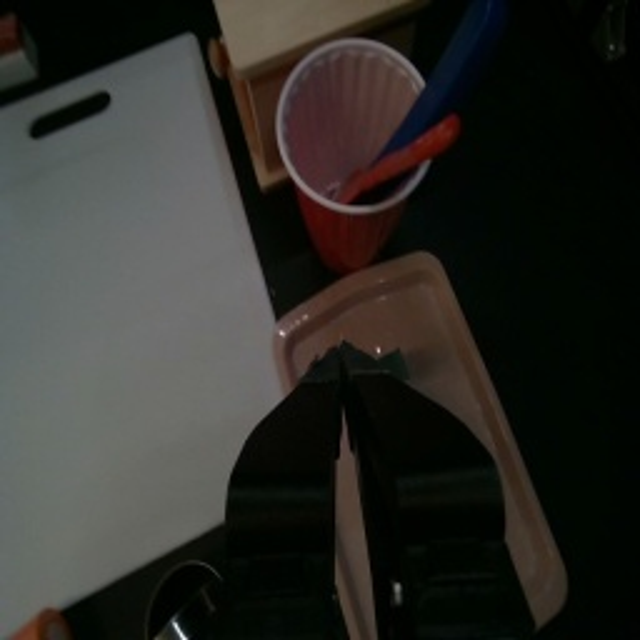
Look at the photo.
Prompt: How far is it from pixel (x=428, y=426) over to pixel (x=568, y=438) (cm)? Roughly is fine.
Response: 28

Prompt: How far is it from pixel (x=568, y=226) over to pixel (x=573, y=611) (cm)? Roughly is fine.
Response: 23

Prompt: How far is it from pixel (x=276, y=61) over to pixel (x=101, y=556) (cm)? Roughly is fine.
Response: 30

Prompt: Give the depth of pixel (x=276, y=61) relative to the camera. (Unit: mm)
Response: 280

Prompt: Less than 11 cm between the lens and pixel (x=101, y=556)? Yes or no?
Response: no

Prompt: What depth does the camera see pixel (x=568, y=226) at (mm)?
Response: 350

